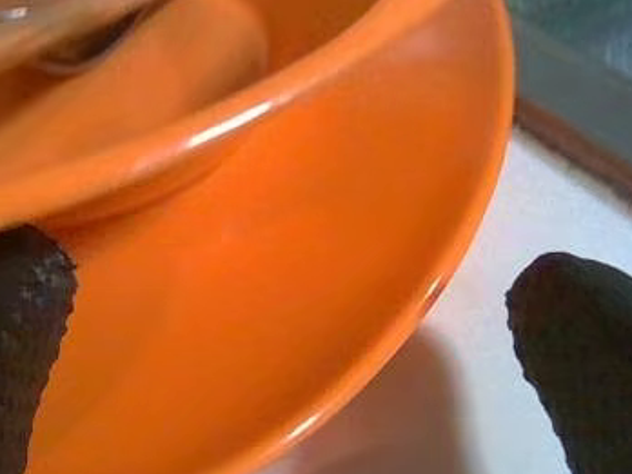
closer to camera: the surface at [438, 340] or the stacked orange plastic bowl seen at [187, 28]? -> The surface at [438, 340].
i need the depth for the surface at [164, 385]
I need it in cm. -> The depth is 11.4 cm.
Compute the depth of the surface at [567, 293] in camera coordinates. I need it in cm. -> Roughly 9.4 cm.
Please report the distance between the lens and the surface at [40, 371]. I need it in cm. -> It's about 8.4 cm away.
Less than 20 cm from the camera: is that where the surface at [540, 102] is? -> Yep.
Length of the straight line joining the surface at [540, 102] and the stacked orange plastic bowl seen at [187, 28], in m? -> Roughly 0.081 m in a straight line.
